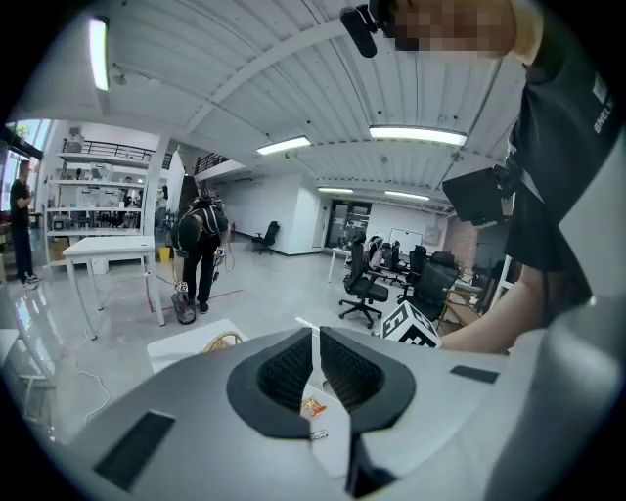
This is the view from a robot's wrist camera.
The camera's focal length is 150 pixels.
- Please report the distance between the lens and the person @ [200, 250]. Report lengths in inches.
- 52.4 inches
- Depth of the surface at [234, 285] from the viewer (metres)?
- 2.132 metres
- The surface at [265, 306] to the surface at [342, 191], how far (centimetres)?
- 383.2 centimetres
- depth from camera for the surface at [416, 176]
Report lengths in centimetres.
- 292.7 centimetres
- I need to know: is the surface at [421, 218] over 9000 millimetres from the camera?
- nope
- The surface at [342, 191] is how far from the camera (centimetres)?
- 423.3 centimetres
